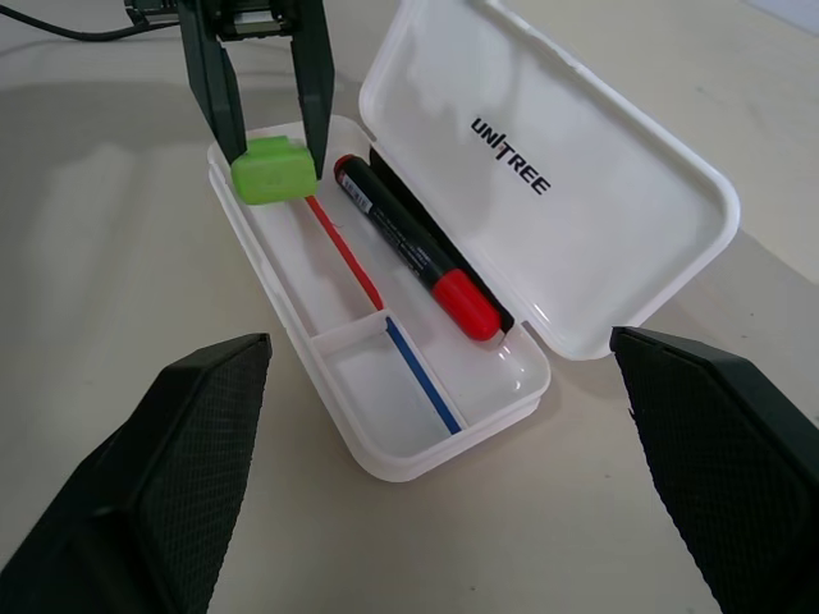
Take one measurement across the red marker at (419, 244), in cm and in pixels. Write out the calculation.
Physical span ≈ 1.6 cm
Edges: (403, 259), (430, 236)
Apparent span = √((430 − 403)² + (259 − 236)²) = 35 px
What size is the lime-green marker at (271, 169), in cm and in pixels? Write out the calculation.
Physical span ≈ 2.8 cm
Edges: (231, 176), (312, 162)
Apparent span = √((312 − 231)² + (176 − 162)²) = 82 px
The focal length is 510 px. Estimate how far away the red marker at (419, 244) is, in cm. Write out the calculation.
Depth = focal length × physical span / apparent span = 510 × 1.6 / 35 = 23.3 cm
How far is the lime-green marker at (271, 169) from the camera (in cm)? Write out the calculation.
Depth = focal length × physical span / apparent span = 510 × 2.8 / 82 = 17.4 cm
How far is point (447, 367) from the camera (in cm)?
21.1
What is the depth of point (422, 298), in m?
0.231
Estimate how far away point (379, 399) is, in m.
0.197
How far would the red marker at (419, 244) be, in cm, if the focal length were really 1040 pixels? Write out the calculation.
Depth = focal length × physical span / apparent span = 1040 × 1.6 / 35 = 47.5 cm
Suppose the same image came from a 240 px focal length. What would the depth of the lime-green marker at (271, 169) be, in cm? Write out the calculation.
Depth = focal length × physical span / apparent span = 240 × 2.8 / 82 = 8.2 cm
